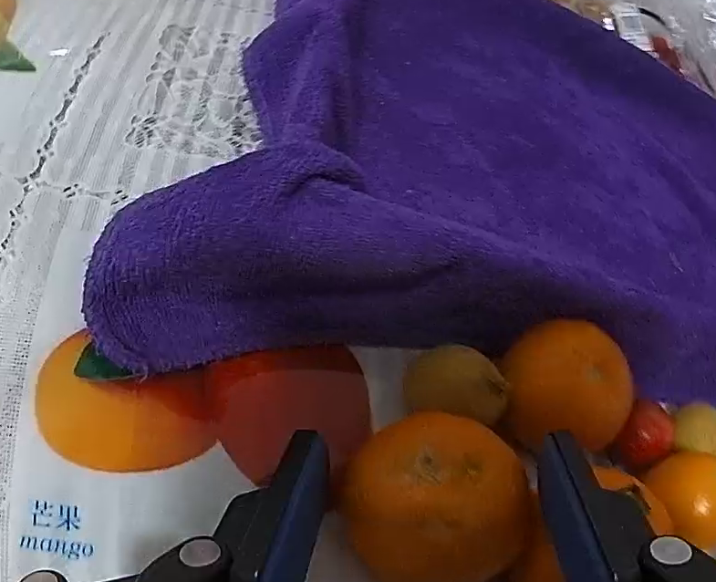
> Using depth, how far is the spot at 607,581 from the spot at 215,389 (millimetres)? Reply in plain English.
About 95 mm.
> How far apart are the spot at 271,336 and the spot at 586,546 in real space, point to point (millimetres)? Reply in plain English.
approx 90 mm
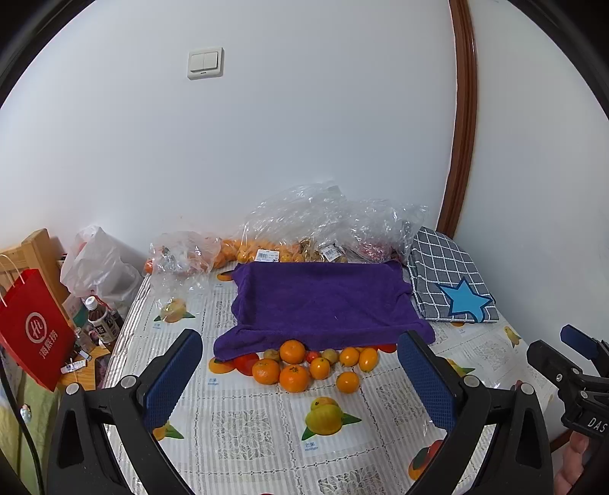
> Using depth, how far is the spot at 316,143 from the spot at 344,136 (millimetres)? Reply in plain English.
About 81 mm.
> How far apart are the spot at 241,122 and the spot at 273,155 in real space, point to point (millimetres)? Reply in plain English.
approx 125 mm
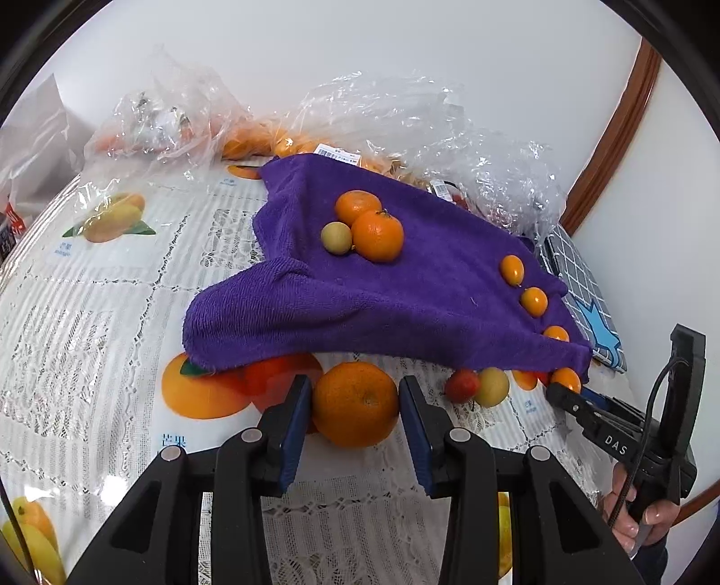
> Using depth, how far is the spot at 399,116 from the spot at 313,484 (millimetres)? Reply in plain English.
About 442 mm.
> How far apart are the spot at 207,345 and the spot at 150,422 in real space, point to point (millimetres)? Reply in plain English.
approx 48 mm
